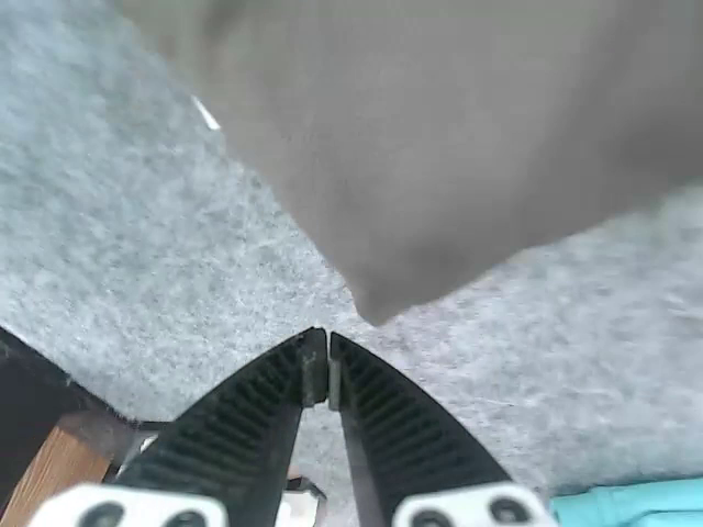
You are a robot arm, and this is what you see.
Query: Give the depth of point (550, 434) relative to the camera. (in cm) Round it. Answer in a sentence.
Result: The scene depth at point (550, 434) is 23 centimeters.
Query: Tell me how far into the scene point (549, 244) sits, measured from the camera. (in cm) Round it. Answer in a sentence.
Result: Measured from the camera, point (549, 244) is 16 centimeters away.
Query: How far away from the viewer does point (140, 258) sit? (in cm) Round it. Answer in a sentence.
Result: In this image, the depth of point (140, 258) is roughly 18 centimeters.
